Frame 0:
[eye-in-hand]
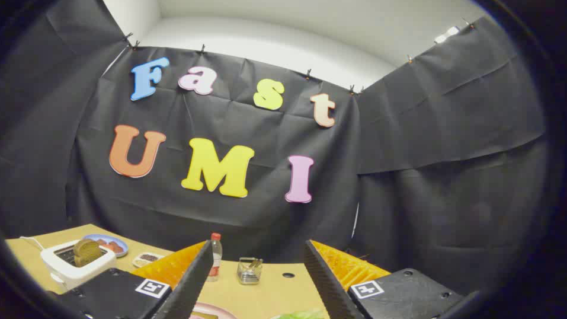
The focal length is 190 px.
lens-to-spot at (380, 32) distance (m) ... 1.390
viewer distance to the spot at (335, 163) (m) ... 1.146
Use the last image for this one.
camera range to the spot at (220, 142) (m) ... 0.980
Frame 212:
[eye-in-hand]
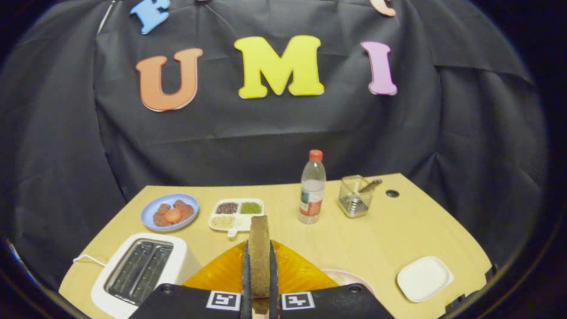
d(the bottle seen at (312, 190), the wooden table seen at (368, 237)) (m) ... 0.216
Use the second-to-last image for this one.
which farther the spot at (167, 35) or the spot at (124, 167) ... spot at (167, 35)
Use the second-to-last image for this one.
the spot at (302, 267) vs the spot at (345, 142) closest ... spot at (302, 267)
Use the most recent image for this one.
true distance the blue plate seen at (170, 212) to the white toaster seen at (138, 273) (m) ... 0.376
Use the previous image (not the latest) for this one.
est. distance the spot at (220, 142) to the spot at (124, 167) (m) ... 0.575
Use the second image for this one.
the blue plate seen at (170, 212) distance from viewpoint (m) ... 0.494
